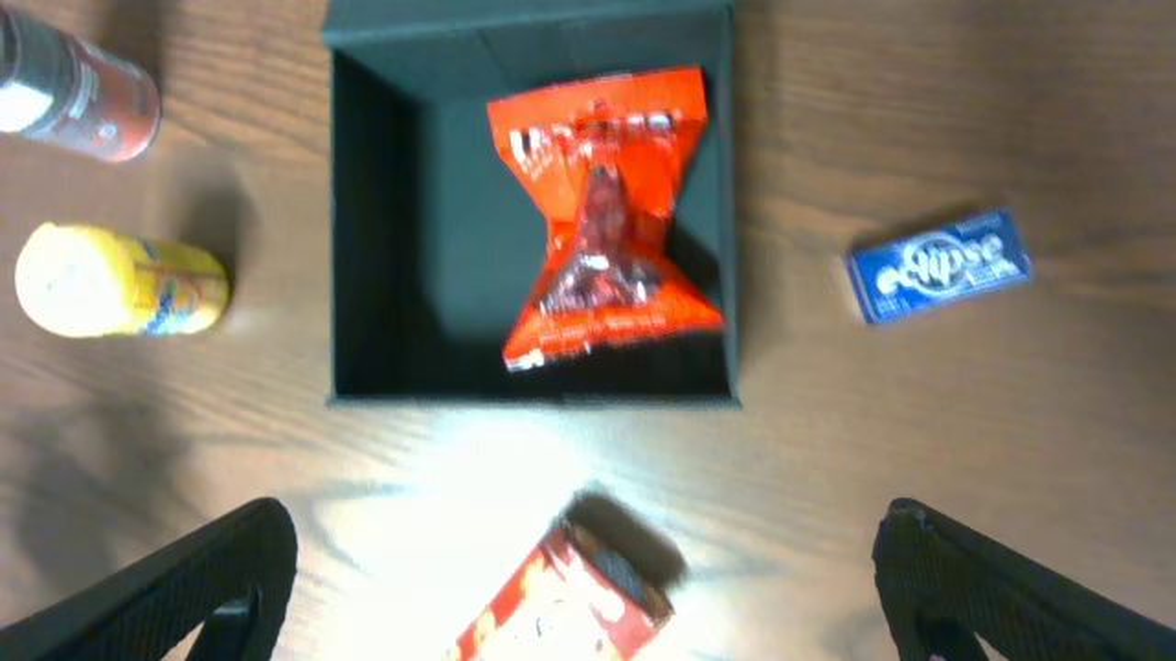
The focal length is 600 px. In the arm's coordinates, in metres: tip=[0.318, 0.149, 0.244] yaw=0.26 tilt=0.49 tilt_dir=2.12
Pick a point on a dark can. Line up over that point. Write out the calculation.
Dark can: pixel (79, 98)
Spot straight below the gripper: (651, 407)
Offset right in the picture ≈ -0.333 m
Offset up in the picture ≈ 0.177 m
Picture right, in the arm's axes = (cos(yaw), sin(yaw)) = (cos(0.26), sin(0.26)) = (0.966, 0.257)
Picture up, in the arm's axes = (-sin(yaw), cos(yaw)) = (-0.257, 0.966)
Move = offset right · picture right + offset up · picture up = -0.333 · (0.966, 0.257) + 0.177 · (-0.257, 0.966) = (-0.367, 0.085) m
Goal = tip + move = (0.318, 0.149) + (-0.367, 0.085) = (-0.049, 0.234) m
Distance to move = √((-0.367)² + 0.085²) = 0.377 m
Lined up before the move (within 0.02 m)? 0.377 ≥ 0.02, so no
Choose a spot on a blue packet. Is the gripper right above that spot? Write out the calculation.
Blue packet: pixel (958, 263)
Spot straight below the gripper: (651, 407)
Offset right in the picture ≈ 0.154 m
Offset up in the picture ≈ 0.077 m
Picture right, in the arm's axes = (cos(yaw), sin(yaw)) = (cos(0.26), sin(0.26)) = (0.966, 0.257)
Picture up, in the arm's axes = (-sin(yaw), cos(yaw)) = (-0.257, 0.966)
Move = offset right · picture right + offset up · picture up = 0.154 · (0.966, 0.257) + 0.077 · (-0.257, 0.966) = (0.129, 0.114) m
Goal = tip + move = (0.318, 0.149) + (0.129, 0.114) = (0.447, 0.263) m
Distance to move = √(0.129² + 0.114²) = 0.172 m
Lined up (within 0.02 m)? 0.172 ≥ 0.02, so no
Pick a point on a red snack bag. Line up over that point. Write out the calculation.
Red snack bag: pixel (598, 136)
Spot straight below the gripper: (651, 407)
Offset right in the picture ≈ -0.025 m
Offset up in the picture ≈ 0.141 m
Picture right, in the arm's axes = (cos(yaw), sin(yaw)) = (cos(0.26), sin(0.26)) = (0.966, 0.257)
Picture up, in the arm's axes = (-sin(yaw), cos(yaw)) = (-0.257, 0.966)
Move = offset right · picture right + offset up · picture up = -0.025 · (0.966, 0.257) + 0.141 · (-0.257, 0.966) = (-0.060, 0.130) m
Goal = tip + move = (0.318, 0.149) + (-0.060, 0.130) = (0.258, 0.279) m
Distance to move = √((-0.060)² + 0.130²) = 0.143 m
Lined up before the move (within 0.02 m)? 0.143 ≥ 0.02, so no
